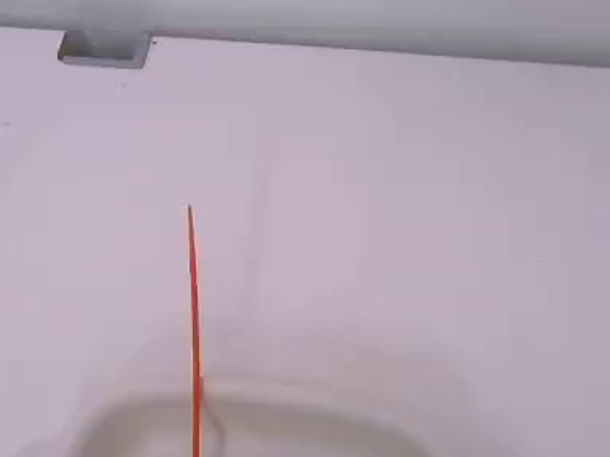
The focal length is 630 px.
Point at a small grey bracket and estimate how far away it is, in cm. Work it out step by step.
Pixel: (102, 48)
Edge pixels: (61, 45), (149, 51)
Apparent span = sqrt((149 - 61)^2 + (51 - 45)^2) = 88 px
Actual span ≈ 6.6 cm
Depth = focal length * actual span / apparent span = 630 * 6.6 / 88 = 47.2 cm
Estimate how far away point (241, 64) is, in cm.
43.4
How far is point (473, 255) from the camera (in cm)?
36.9
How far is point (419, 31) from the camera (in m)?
0.432
